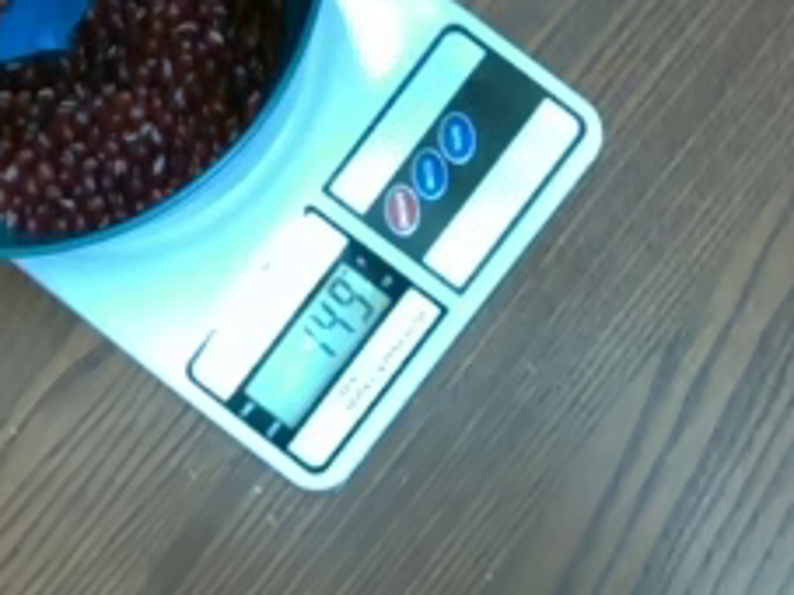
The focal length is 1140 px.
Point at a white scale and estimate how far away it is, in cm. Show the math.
Position in the image: (292, 295)
Edges: (173, 385), (467, 11)
Span in the image = √((467 - 173)² + (385 - 11)²) = 476 px
Real span ≈ 15.2 cm
Depth = focal length × real span / span in the image = 1140 × 15.2 / 476 = 36.4 cm
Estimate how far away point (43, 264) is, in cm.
37.5
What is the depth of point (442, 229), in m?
0.361
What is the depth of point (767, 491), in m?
0.357
